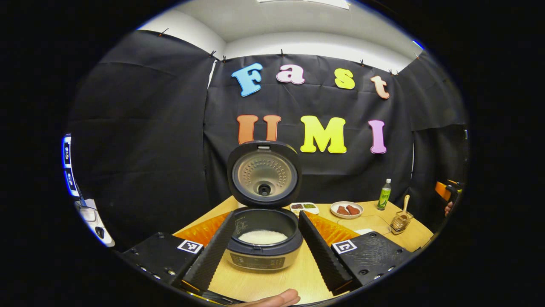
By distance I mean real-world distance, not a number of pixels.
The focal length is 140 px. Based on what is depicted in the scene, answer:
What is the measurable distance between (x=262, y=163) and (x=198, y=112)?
2.602ft

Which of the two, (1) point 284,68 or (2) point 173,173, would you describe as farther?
(1) point 284,68

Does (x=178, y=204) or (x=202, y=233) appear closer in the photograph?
(x=202, y=233)

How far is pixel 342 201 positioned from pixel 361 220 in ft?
1.267

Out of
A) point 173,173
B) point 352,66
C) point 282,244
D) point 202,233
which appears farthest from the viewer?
point 352,66

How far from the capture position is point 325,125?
87.5cm

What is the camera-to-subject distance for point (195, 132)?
2.820 feet

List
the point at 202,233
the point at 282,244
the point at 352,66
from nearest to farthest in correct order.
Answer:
the point at 202,233, the point at 282,244, the point at 352,66

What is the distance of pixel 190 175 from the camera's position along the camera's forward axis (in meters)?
0.830

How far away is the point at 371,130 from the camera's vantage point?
81.4 cm

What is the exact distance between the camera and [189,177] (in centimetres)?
82.1

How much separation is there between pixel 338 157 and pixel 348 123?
30.1cm

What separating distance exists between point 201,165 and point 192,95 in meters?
0.599

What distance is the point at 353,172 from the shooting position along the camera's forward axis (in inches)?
33.25

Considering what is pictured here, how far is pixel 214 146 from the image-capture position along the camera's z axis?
3.024 feet

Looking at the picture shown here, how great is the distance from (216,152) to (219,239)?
3.007 ft

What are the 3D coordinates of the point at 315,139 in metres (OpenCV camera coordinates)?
(0.301, -0.125, 0.886)

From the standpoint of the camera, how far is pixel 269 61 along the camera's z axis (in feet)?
2.954

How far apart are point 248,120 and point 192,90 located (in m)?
0.518

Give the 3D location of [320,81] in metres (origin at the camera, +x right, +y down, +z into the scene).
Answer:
(0.381, -0.641, 0.852)

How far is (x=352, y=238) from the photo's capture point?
65mm

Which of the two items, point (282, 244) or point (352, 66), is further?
point (352, 66)

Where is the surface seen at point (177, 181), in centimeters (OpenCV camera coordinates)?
(-61.9, 19.9, 73.5)
